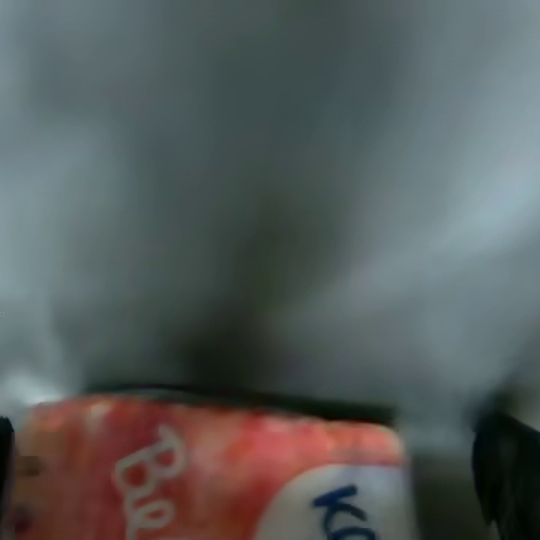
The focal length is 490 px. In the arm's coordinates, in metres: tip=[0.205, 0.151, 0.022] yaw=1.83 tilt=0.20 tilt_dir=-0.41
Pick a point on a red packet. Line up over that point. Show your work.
Red packet: at (153, 470)
Spot straight below the gripper: (255, 417)
Gap right in the picture ≈ -0.014 m
Gap up in the picture ≈ 0.010 m, ignoring height (the point only appears below the landing spot because of the viewpoint)
Picture right, in the arm's axes = (cos(yaw), sin(yaw)) = (cos(1.83), sin(1.83)) = (-0.256, 0.967)
Picture up, in the arm's axes = (-sin(yaw), cos(yaw)) = (-0.967, -0.256)
Move = gap right × picture right + gap up × picture up = -0.014 × (-0.256, 0.967) + 0.010 × (-0.967, -0.256) = (-0.006, -0.016) m
New position = tip + move = (0.205, 0.151) + (-0.006, -0.016) = (0.199, 0.135) m
Length of the move = √((-0.006)² + (-0.016)²) = 0.017 m
Lined up before moving (within 0.02 m)? 0.017 < 0.02, so yes
